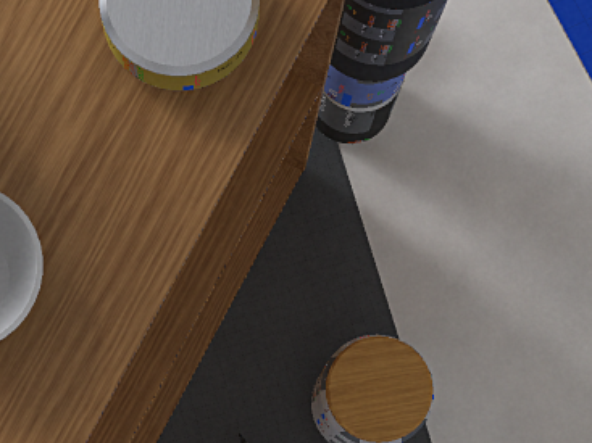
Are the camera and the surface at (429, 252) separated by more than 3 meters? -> nope
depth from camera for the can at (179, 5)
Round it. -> 0.8 meters
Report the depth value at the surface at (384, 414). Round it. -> 1.1 meters
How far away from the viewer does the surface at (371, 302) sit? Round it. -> 1.3 meters
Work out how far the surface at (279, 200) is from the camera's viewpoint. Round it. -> 1.3 meters
